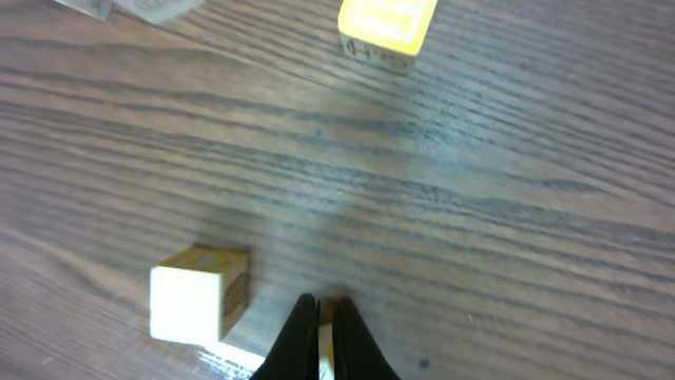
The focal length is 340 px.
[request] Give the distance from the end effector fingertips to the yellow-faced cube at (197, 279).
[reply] approx. 69 mm
